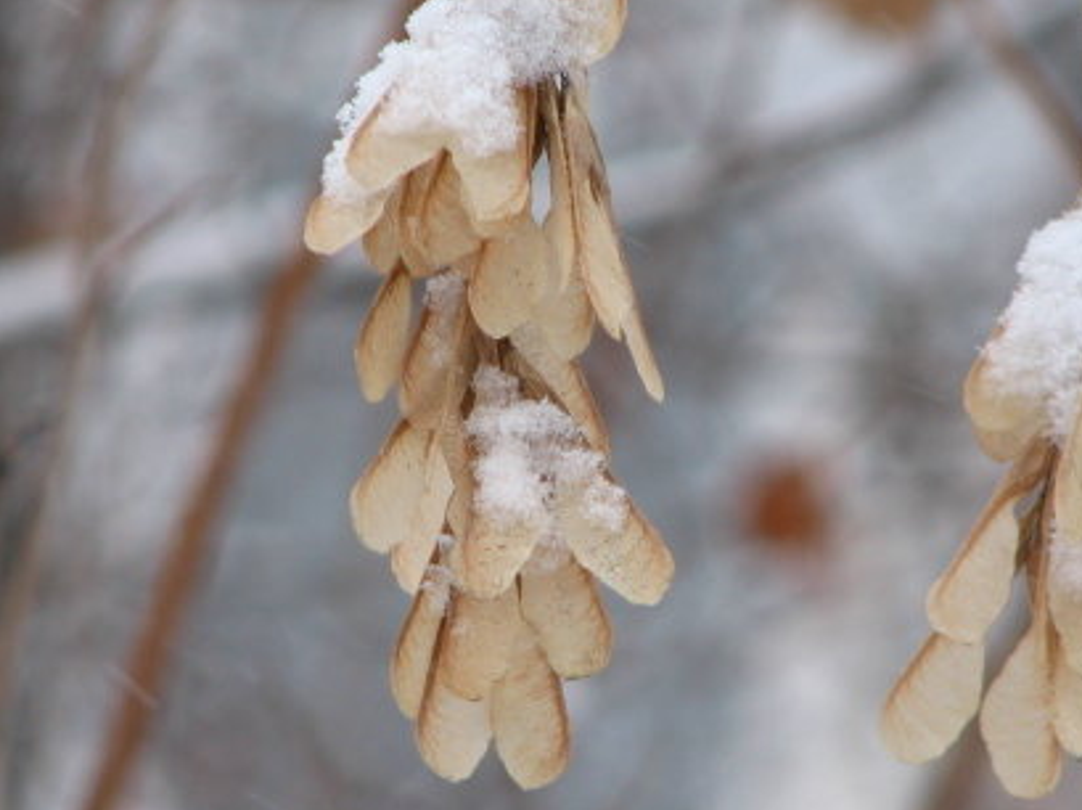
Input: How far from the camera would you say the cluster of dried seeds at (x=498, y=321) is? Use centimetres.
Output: around 29.3 centimetres
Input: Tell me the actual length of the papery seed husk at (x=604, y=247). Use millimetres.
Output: around 37 millimetres
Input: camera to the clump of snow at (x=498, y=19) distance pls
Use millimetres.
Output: around 297 millimetres
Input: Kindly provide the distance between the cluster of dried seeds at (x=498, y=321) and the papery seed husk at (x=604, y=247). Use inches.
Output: around 0.6 inches
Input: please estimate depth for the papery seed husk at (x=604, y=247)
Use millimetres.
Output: around 297 millimetres
